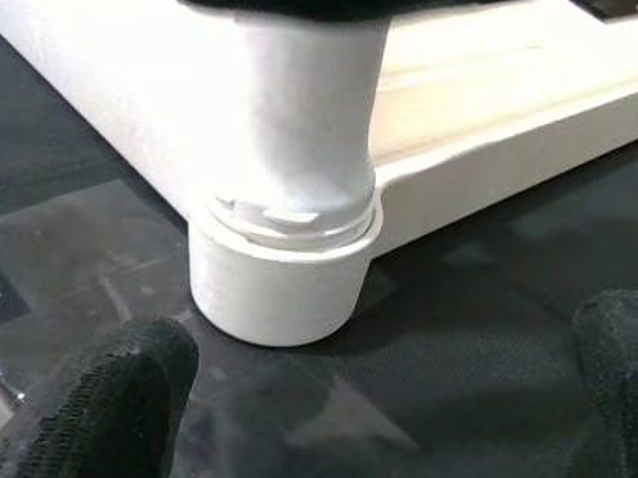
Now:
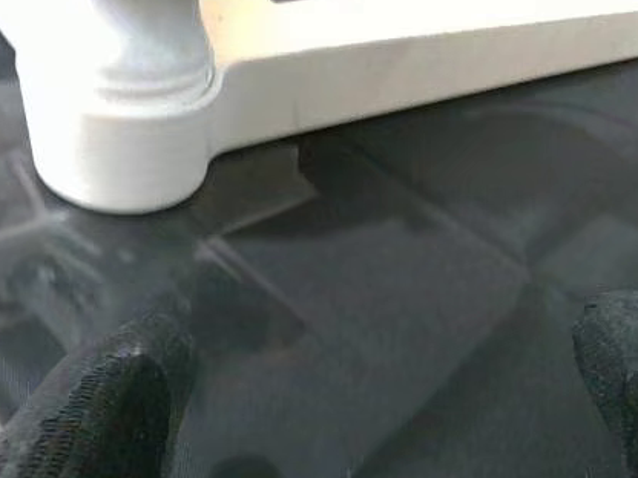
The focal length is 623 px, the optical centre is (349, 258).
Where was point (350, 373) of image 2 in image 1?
out of view
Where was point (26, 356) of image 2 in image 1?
out of view
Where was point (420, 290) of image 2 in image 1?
[515, 389]
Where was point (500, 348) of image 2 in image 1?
[606, 451]
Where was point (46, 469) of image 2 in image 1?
on the gripper
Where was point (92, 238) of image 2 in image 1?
hidden
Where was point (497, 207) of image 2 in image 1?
[578, 291]
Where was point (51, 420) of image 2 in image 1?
on the gripper
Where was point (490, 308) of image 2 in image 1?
[588, 406]
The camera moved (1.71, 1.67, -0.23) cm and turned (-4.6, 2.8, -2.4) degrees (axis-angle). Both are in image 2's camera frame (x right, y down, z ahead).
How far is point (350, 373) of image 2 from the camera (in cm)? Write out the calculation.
Match in image 1: out of view, so can't triangulate
Estimated depth ≈ 16.8 cm
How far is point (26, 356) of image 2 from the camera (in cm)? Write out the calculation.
Match in image 1: out of view, so can't triangulate
Estimated depth ≈ 15.0 cm
